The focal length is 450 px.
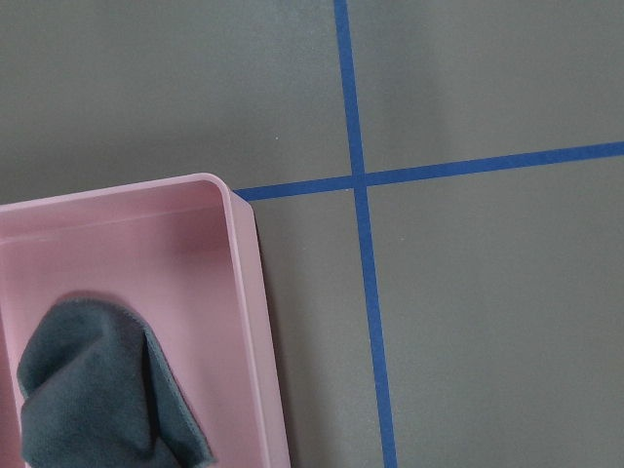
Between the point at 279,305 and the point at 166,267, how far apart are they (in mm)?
98

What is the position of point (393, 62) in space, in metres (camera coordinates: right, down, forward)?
(0.062, -0.132, 0.350)

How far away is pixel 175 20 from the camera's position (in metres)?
0.36

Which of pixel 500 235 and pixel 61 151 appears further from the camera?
pixel 61 151

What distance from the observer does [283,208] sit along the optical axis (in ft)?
1.18

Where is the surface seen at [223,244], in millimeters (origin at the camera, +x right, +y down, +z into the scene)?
(-72, 9, 362)

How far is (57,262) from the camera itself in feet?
1.23

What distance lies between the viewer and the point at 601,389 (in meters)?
0.34

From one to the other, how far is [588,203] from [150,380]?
36.6 cm

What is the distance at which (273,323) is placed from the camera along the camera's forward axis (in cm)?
36.2

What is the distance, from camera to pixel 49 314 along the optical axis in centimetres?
36.3

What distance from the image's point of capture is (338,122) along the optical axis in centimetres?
35.4

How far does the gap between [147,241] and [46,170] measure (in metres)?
0.11

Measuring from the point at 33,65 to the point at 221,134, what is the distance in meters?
0.17

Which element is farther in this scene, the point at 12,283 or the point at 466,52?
the point at 12,283

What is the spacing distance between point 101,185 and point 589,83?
39.1 centimetres

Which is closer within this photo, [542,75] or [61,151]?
[542,75]

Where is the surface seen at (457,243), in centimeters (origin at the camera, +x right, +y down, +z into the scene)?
(11.2, 0.8, 34.9)

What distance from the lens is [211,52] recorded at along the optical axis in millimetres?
362

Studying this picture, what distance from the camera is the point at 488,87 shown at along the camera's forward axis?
345 mm

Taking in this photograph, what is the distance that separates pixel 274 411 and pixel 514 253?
0.21m
